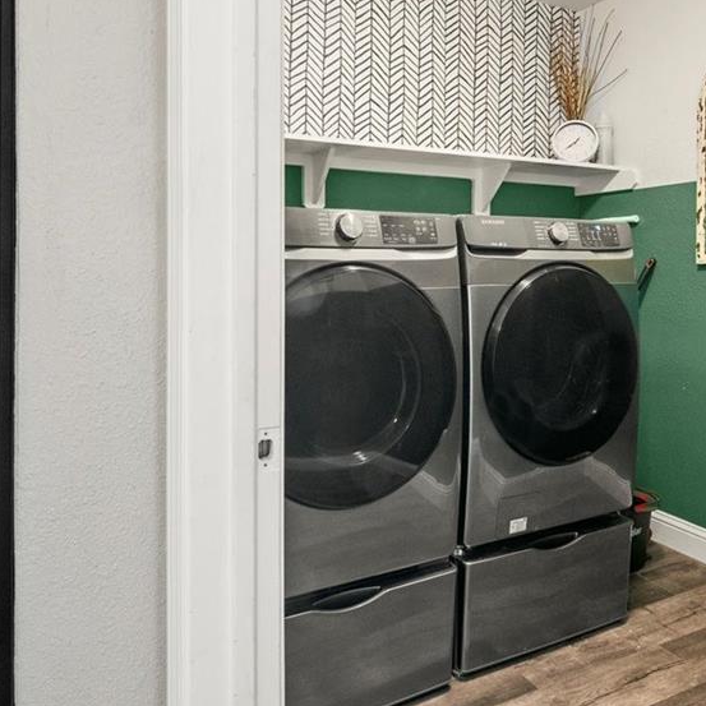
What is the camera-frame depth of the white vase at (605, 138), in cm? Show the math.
Edge pixels: (605, 112), (605, 165)
Actual span across the line of sight ≈ 25.0 cm
Apparent span = 165 − 112 = 53 px
Focal length ≈ 650 px
Distance from the camera = focal length × actual span ÷ apparent span = 650 × 25.0 ÷ 53 = 306.6 cm
